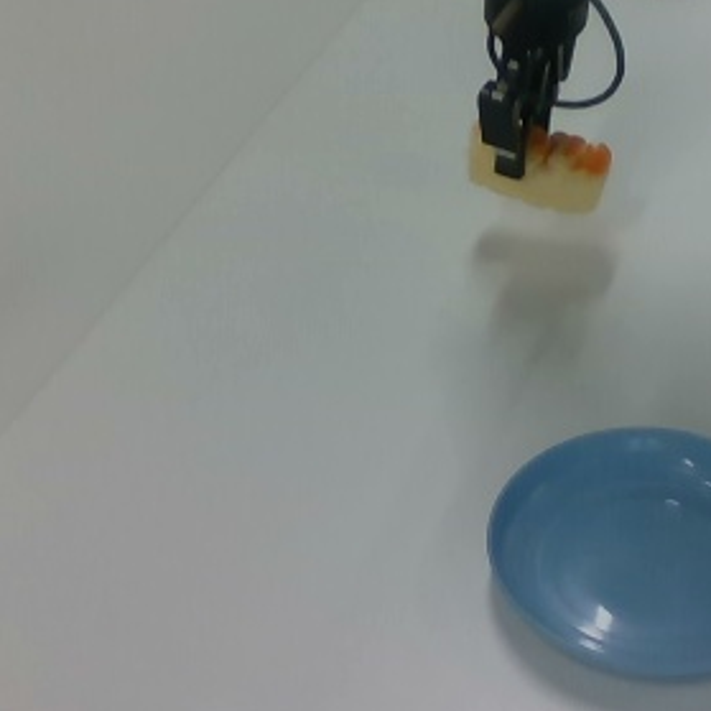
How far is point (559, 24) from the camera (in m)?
1.07
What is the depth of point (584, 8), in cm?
108.4
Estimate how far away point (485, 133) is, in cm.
112.4
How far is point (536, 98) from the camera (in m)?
1.12
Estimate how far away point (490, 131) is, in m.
1.13
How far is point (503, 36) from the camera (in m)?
1.09
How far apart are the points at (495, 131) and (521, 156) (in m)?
0.04
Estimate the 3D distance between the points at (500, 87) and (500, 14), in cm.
5.1
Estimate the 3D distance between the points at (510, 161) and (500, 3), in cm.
13.4
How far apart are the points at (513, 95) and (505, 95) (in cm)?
0.5
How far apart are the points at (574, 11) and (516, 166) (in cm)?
14.3
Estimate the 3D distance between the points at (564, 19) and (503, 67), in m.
0.06
